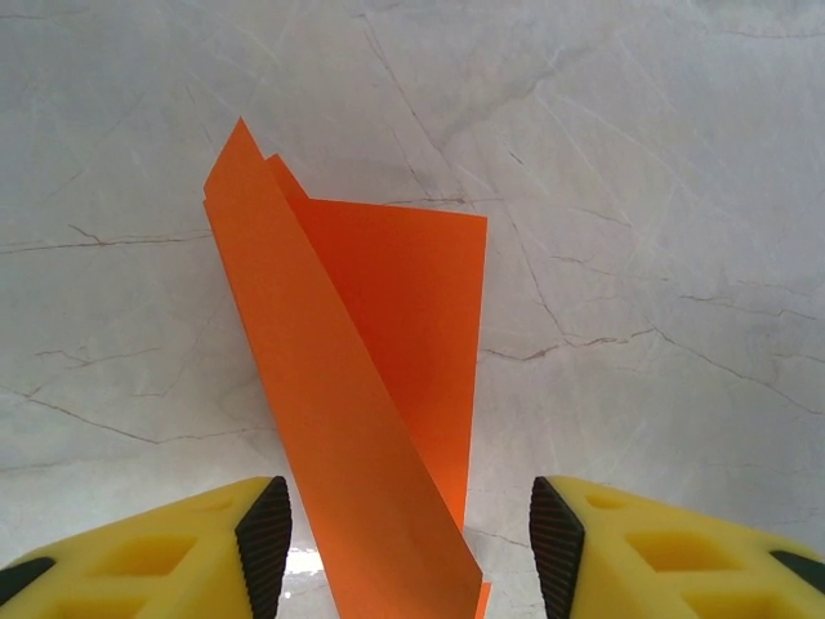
Q1. Find the gripper displacement, left-right and up-down in the camera view, that aligns it with the creased bright orange paper sheet at pixel 359,295. (in cm) Leave out the unit. Use signs: + is left and down.
A1. (+1.3, -1.6)

Q2. How far must the end effector move forward until its tips are level with the creased bright orange paper sheet at pixel 359,295, in cm? Leave out the unit.
A2. 5.6

